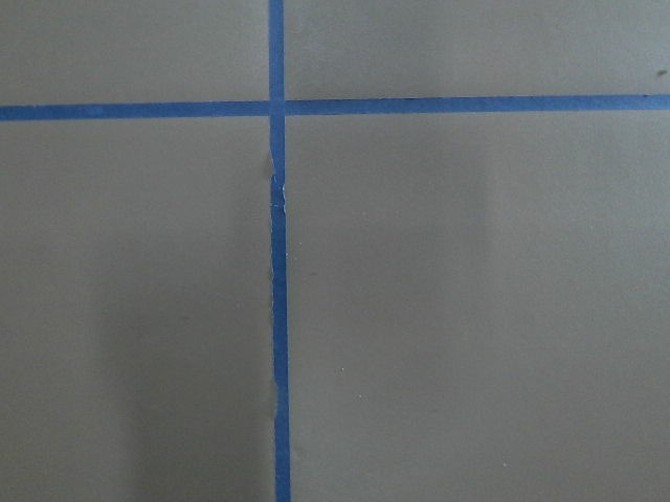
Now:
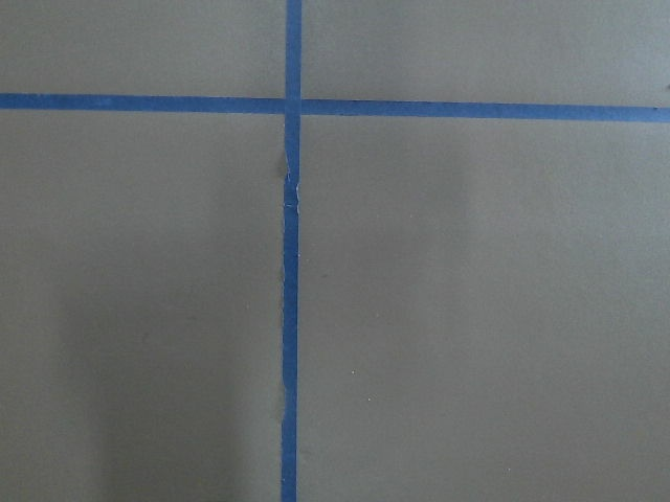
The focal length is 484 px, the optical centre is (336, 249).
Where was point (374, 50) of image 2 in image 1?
[356, 50]
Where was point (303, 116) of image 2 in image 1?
[287, 117]
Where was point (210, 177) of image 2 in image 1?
[199, 180]
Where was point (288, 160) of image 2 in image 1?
[274, 161]
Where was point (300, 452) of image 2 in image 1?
[293, 449]
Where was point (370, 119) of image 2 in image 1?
[353, 118]
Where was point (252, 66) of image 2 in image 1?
[237, 70]
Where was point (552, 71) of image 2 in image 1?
[536, 62]
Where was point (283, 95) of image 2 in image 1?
[267, 97]
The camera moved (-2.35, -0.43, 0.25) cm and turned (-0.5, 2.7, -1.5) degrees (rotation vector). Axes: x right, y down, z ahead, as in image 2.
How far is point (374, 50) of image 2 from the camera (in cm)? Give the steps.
Match in image 1: (356, 50)
Lens distortion: small
Corrected for the turn = (356, 50) rotated by (0.5, -2.7, 1.5) degrees = (338, 46)
Disparity in x = 338 - 374 = -36 px
Pixels from centre = 338 - 336 = 2 px
Depth = (focal length · move right - pixels from centre · move ahead) / disparity = (484 · (-2.35) - 2 · 0.25) / (-36) = (-1137.4 - 0.5) / (-36) = -1137.9 / (-36) = 31.6 cm
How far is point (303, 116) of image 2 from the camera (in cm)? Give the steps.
Match in image 1: (287, 117)
Lens distortion: small
Corrected for the turn = (287, 117) rotated by (0.5, -2.7, 1.5) degrees = (267, 110)
Disparity in x = 267 - 303 = -36 px
Pixels from centre = 267 - 336 = -69 px
Depth = (focal length · move right - pixels from centre · move ahead) / disparity = (484 · (-2.35) - (-69) · 0.25) / (-36) = (-1137.4 - (-17.25)) / (-36) = -1120.15 / (-36) = 31.1 cm
